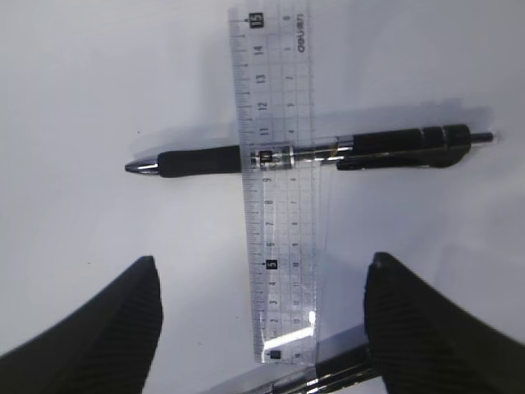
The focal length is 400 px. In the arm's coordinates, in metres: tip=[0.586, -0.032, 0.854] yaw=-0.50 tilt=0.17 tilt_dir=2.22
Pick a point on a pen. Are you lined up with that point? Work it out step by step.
Pen: at (440, 147)
Going straight down, the gripper lands at: (277, 200)
Error right in the picture ~ 0.061 m
Error up in the picture ~ 0.025 m
Picture right, in the arm's axes = (cos(yaw), sin(yaw)) = (cos(-0.50), sin(-0.50)) = (0.878, -0.479)
Picture up, in the arm's axes = (-sin(yaw), cos(yaw)) = (0.479, 0.878)
Move = error right * picture right + error up * picture up = 0.061 * (0.878, -0.479) + 0.025 * (0.479, 0.878) = (0.066, -0.007) m
New position = tip + move = (0.586, -0.032) + (0.066, -0.007) = (0.652, -0.039) m
Length of the move = sqrt(0.066**2 + (-0.007)**2) = 0.066 m
Lined up (within 0.02 m)? 0.066 >= 0.02, so no
